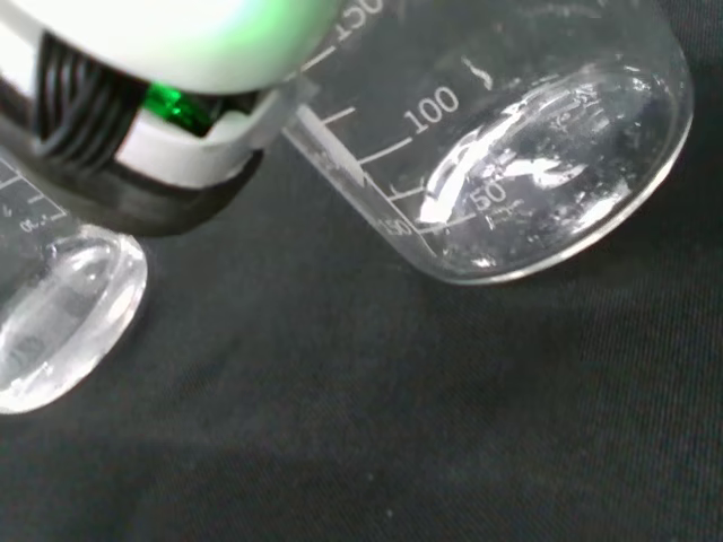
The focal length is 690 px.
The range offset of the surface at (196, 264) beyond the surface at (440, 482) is 3 in.
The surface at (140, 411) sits 7 in from the camera.
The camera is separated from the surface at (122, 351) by 7 in.
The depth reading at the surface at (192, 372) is 7 in.
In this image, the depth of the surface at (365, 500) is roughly 5 in.
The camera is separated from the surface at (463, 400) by 5 in.
